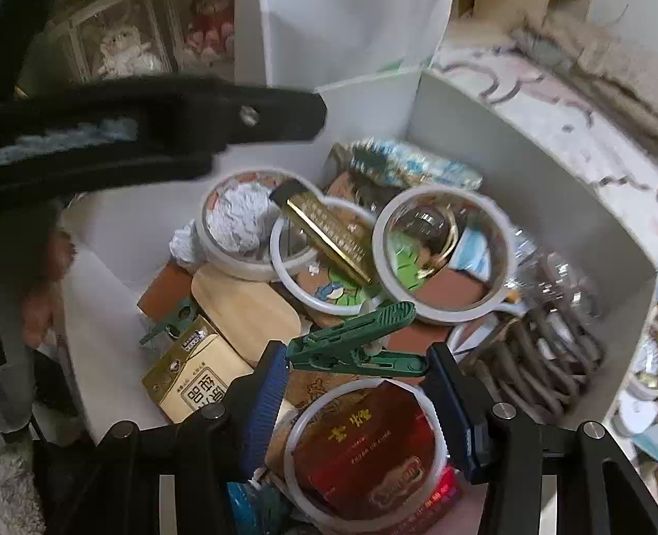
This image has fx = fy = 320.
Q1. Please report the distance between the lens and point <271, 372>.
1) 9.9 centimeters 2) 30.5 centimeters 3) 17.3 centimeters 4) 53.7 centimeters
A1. 1)

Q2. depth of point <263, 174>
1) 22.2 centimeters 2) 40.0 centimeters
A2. 1)

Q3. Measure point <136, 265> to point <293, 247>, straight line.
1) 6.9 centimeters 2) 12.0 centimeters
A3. 2)

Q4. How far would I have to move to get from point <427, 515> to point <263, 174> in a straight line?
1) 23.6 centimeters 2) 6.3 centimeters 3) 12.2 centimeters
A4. 1)

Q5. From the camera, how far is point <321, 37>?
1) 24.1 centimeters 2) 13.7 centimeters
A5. 1)

